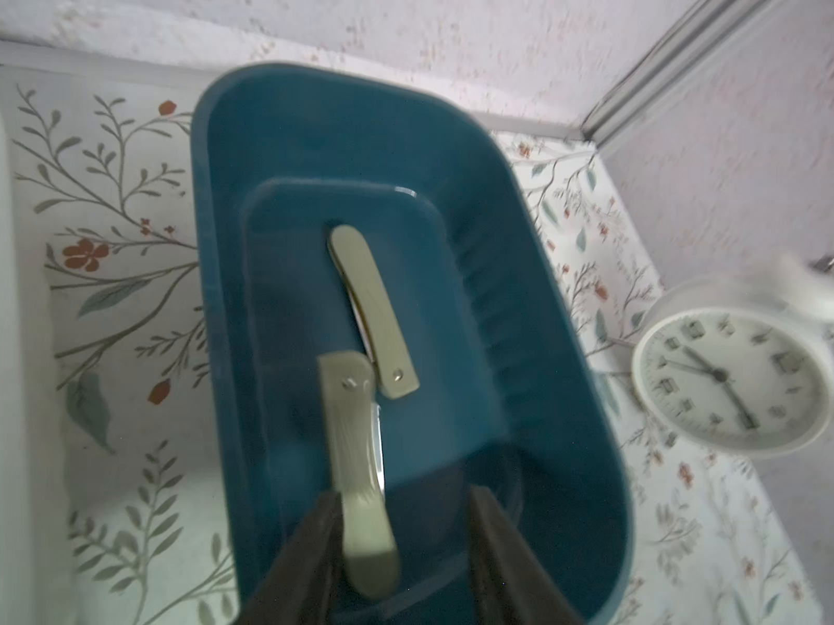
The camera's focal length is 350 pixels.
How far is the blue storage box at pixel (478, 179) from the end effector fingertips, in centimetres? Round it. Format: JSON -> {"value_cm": 17}
